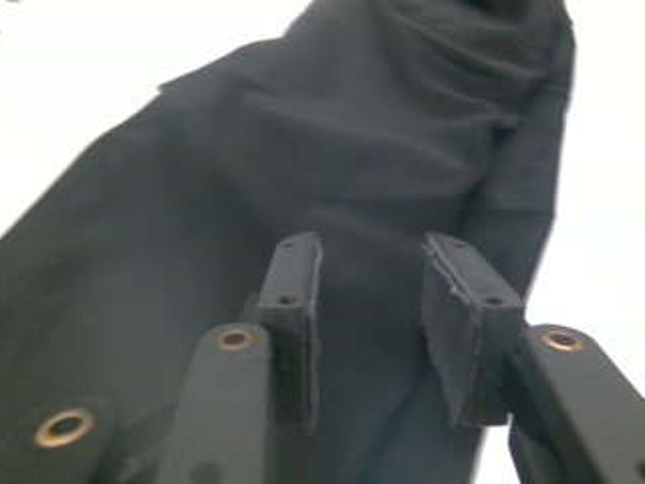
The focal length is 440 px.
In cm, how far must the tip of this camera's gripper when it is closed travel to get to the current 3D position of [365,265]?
5.5

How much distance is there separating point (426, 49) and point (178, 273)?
210mm

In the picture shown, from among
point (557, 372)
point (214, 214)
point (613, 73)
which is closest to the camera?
point (557, 372)

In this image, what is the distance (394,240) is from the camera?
0.174m

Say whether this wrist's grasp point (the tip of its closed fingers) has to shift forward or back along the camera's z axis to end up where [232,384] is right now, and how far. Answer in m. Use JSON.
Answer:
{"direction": "back", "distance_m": 0.052}

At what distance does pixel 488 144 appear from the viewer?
0.232 meters

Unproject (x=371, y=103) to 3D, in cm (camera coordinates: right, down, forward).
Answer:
(2.7, -7.6, 24.1)

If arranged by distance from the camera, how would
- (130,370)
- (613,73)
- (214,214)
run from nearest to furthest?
(130,370), (214,214), (613,73)

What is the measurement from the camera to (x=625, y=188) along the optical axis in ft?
0.691

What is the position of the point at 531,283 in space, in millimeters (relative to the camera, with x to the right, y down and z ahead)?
(88, 17, 183)

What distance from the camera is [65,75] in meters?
0.294

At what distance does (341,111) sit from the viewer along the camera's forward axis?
0.232 meters

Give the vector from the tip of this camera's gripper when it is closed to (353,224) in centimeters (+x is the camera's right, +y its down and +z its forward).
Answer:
(0.1, -1.3, 6.6)

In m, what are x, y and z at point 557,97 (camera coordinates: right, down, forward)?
(0.138, -0.084, 0.252)

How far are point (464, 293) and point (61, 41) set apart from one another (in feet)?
1.179

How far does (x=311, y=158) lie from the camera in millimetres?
203

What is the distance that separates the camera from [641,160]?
221mm

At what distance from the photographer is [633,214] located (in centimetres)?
20.1

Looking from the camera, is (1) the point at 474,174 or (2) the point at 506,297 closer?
(2) the point at 506,297

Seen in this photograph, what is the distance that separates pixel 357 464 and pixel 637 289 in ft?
0.479

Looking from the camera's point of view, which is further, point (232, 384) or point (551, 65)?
point (551, 65)

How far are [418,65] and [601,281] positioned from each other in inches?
6.51

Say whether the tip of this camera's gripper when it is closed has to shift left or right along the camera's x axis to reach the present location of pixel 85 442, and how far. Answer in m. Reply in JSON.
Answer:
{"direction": "left", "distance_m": 0.040}

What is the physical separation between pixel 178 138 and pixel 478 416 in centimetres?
18.5

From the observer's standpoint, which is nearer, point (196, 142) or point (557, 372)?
point (557, 372)

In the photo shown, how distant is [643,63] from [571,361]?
0.967 ft

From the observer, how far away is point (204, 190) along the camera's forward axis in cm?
19.3
